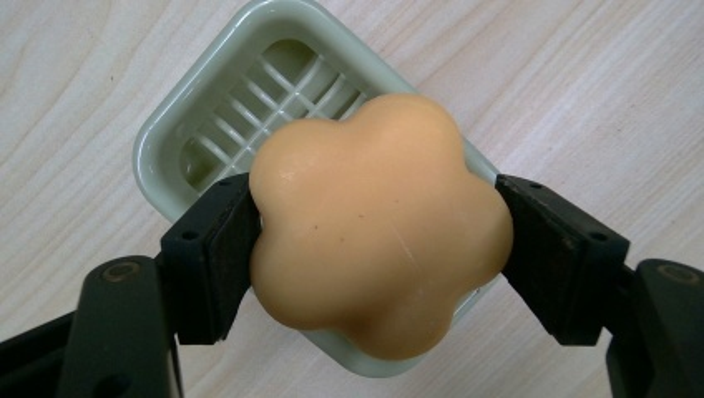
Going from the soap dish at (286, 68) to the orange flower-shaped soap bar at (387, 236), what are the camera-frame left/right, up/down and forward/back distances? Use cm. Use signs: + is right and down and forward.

(3.2, 5.7, -5.4)

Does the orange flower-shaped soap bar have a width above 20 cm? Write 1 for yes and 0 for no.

0

